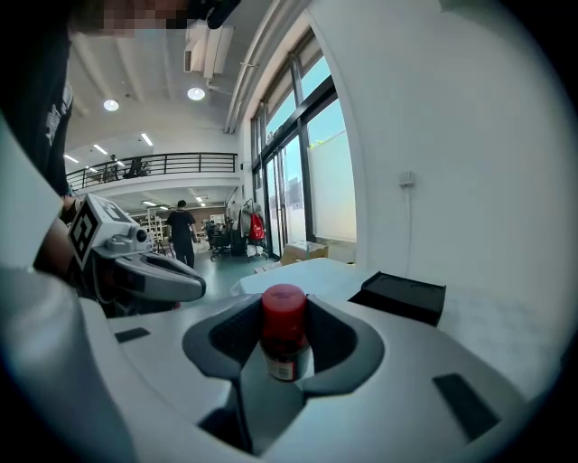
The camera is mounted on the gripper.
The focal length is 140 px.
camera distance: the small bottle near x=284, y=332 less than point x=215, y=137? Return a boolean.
True
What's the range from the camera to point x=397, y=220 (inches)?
28.1 in.
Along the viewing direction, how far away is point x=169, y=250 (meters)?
3.759 m.
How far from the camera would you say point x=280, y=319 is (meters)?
0.079 m.
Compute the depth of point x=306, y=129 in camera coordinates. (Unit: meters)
1.805 m.
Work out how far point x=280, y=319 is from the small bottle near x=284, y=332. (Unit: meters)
0.012 m.
